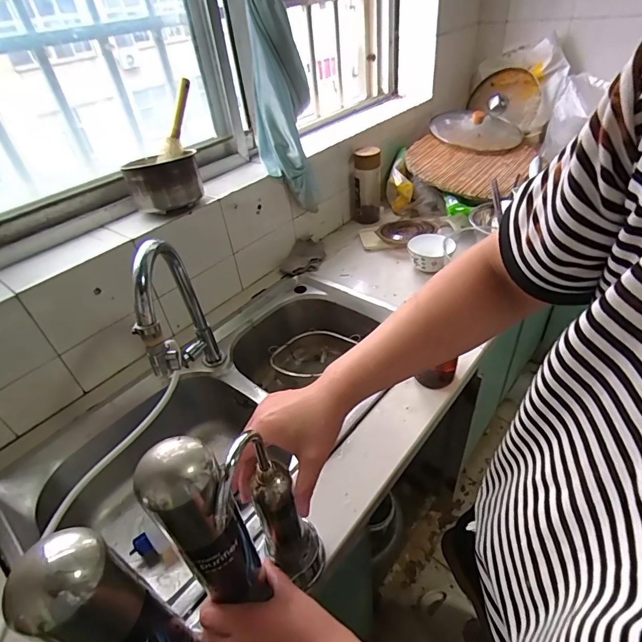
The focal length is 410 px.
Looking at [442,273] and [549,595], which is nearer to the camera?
[549,595]

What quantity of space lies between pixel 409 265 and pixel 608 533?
0.81 metres

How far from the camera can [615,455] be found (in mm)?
237

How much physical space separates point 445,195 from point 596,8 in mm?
739

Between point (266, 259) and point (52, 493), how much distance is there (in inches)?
25.25

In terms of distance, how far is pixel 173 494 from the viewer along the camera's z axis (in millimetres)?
266

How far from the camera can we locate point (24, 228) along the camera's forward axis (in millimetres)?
740

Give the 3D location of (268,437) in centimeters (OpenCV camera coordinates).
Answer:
(-5.0, 11.0, 38.3)

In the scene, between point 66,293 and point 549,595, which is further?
point 66,293

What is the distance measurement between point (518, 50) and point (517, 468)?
1.51 meters

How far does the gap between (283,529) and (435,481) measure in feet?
2.74

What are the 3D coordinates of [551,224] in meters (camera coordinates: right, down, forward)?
(0.161, -0.068, 0.283)

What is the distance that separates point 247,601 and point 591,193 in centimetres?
43.2

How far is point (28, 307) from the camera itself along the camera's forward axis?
0.65 metres

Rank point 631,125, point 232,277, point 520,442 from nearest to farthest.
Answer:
point 631,125 < point 520,442 < point 232,277

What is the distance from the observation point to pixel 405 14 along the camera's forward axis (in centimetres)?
126.0

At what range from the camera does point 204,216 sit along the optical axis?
83.8cm

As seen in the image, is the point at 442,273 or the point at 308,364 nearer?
the point at 442,273

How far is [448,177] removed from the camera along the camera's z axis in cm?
111.3

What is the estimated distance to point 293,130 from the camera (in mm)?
920

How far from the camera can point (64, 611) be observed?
22.5cm

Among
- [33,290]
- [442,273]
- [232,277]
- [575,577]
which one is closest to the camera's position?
[575,577]

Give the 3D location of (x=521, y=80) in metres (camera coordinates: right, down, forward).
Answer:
(0.661, -0.793, 1.336)
